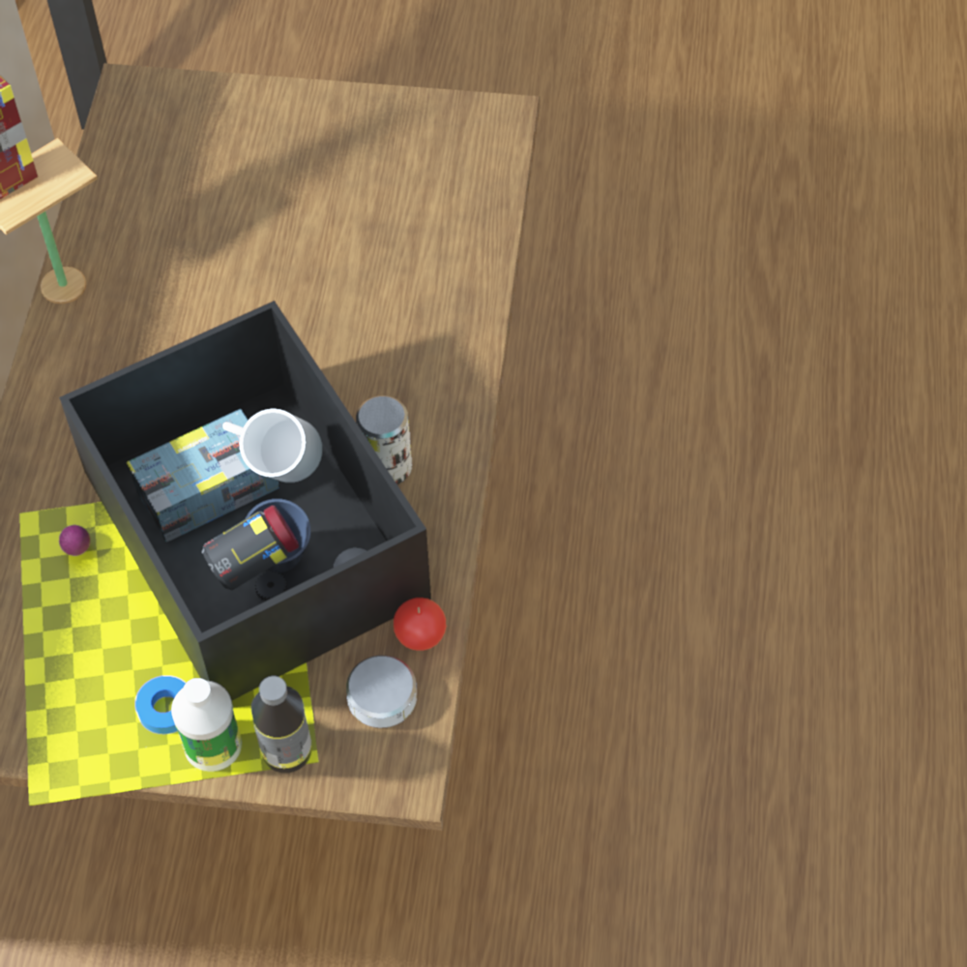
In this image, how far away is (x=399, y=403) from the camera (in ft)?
8.038

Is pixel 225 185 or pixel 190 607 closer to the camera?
pixel 190 607

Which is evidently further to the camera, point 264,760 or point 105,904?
point 105,904

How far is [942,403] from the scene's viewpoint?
3321mm

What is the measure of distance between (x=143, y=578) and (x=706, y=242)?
1469 mm

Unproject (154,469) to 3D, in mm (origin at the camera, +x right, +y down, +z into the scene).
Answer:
(-420, -18, 2460)

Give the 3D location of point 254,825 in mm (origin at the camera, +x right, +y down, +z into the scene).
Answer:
(-345, 516, 2915)

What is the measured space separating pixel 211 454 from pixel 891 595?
47.92 inches

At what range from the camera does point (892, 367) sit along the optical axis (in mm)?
3363

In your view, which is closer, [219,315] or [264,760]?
[264,760]

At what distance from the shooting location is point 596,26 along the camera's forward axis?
12.544 ft

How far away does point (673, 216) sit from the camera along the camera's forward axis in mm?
3556

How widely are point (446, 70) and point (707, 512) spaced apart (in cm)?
111.2

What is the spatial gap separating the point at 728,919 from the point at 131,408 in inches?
45.23

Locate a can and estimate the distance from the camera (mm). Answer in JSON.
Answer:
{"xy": [381, 690], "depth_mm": 2327}

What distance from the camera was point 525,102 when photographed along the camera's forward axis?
2895 millimetres

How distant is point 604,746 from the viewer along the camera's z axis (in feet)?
9.775

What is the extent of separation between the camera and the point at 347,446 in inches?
95.78

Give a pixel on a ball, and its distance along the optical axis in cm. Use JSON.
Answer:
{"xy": [74, 540], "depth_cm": 244.3}
